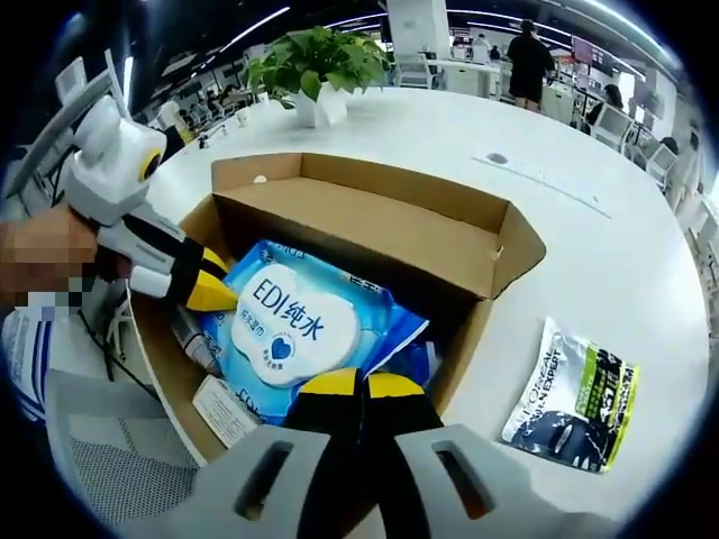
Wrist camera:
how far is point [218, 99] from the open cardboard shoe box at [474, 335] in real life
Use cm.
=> Approximately 679.1 cm.
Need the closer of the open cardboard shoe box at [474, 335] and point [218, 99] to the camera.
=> The open cardboard shoe box at [474, 335], by the look of it.
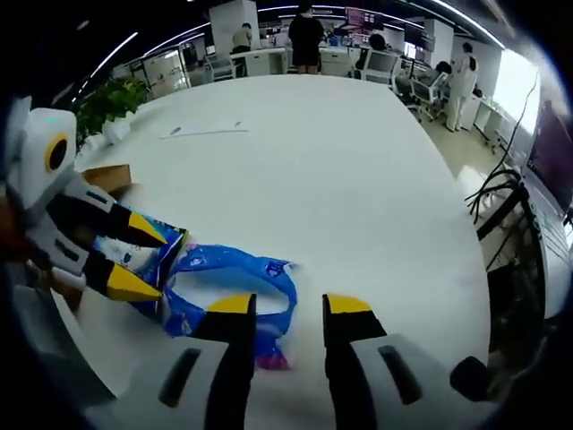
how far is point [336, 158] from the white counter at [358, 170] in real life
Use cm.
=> Approximately 4.5 cm.
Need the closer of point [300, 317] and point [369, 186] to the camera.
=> Point [300, 317], by the look of it.
